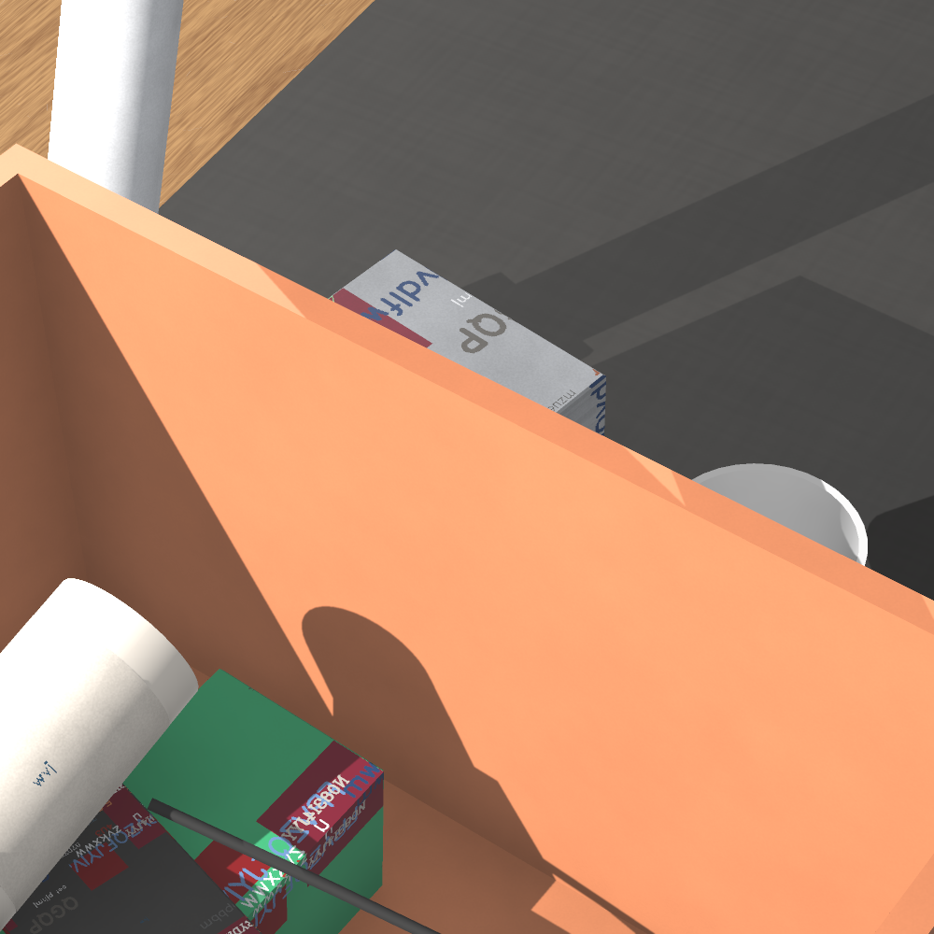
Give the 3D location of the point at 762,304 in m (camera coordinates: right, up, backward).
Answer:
(0.127, 0.070, -1.162)

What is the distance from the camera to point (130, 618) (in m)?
0.845

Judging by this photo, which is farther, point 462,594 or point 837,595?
point 462,594

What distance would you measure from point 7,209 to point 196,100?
1.691 metres

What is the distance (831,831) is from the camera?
2.723 feet

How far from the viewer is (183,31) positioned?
2.632m

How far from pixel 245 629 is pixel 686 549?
0.792ft

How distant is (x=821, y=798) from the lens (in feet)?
2.698

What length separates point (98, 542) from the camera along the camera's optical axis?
3.301 ft

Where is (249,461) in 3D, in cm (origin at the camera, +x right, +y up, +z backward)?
(-7.3, 0.2, -90.6)

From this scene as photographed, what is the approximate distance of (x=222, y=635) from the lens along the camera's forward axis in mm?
991

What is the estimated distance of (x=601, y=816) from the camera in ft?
2.975

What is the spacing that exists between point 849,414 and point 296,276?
0.248 metres

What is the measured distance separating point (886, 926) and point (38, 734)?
282 mm

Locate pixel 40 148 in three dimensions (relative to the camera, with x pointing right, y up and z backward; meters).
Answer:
(-0.396, 0.296, -2.510)

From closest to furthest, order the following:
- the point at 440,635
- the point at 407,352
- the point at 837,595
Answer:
the point at 837,595, the point at 407,352, the point at 440,635

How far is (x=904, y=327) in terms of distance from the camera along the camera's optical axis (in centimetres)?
115.1

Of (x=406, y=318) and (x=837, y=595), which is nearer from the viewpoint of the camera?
(x=837, y=595)

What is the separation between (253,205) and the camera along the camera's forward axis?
3.974 feet

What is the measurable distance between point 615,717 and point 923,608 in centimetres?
14.6

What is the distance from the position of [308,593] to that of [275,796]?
79 mm

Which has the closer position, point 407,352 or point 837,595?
point 837,595

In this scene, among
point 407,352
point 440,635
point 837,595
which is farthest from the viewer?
point 440,635
